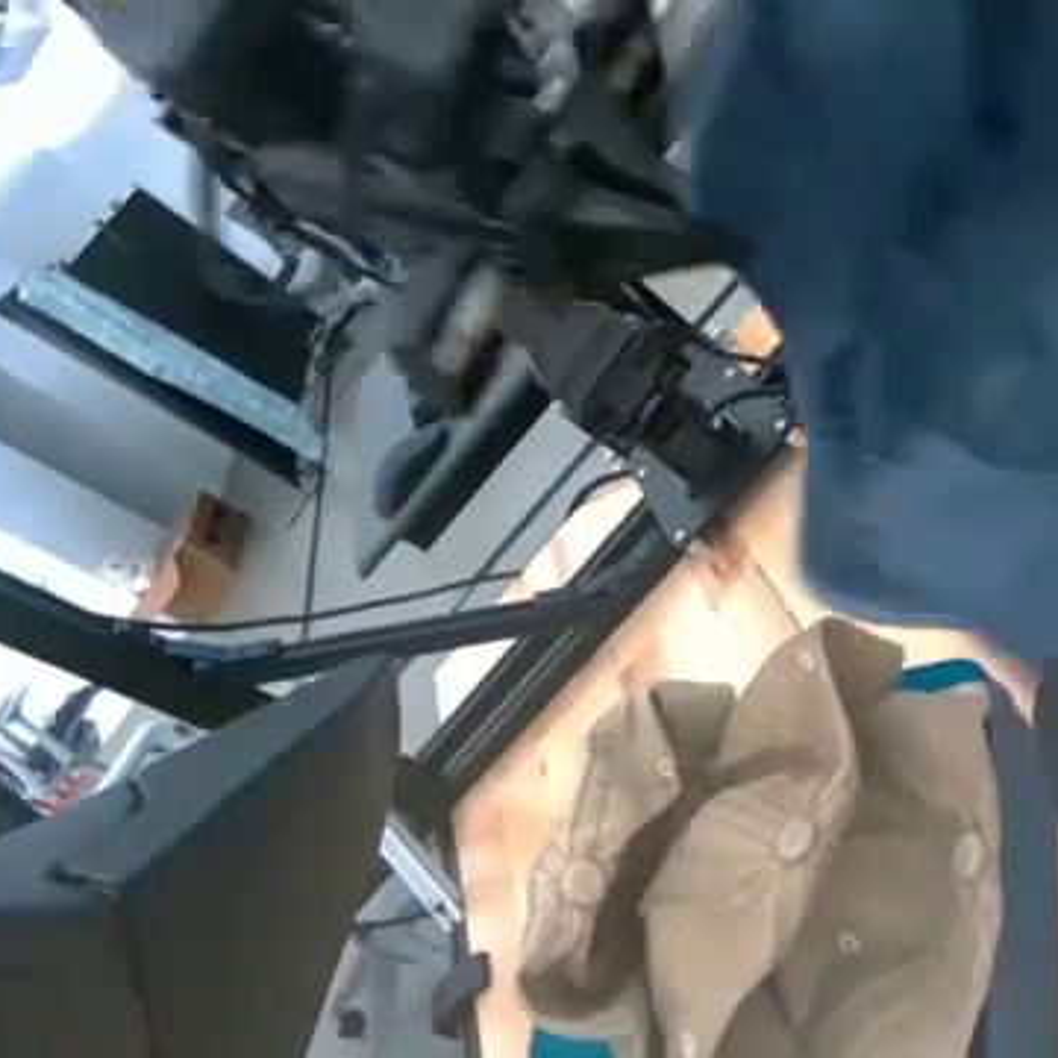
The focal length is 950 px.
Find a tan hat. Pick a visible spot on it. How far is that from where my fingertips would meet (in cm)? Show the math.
Where the fingertips would meet: pixel (727, 699), depth ≈ 10.9 cm
Tan hat: pixel (765, 915), depth ≈ 33.0 cm
Forward = object depth - fingertip depth = 33.0 - 10.9 = 22.1 cm
Right of the fingertips ≈ 3.5 cm
Down from the fingertips ≈ 11.3 cm
Distance = sqrt(forward^2 + right^2 + down^2) = sqrt(22.1^2 + 3.5^2 + 11.3^2) = 25.1 cm
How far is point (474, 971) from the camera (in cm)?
64.8
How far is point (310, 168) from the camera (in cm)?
35.6
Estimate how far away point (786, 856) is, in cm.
33.8
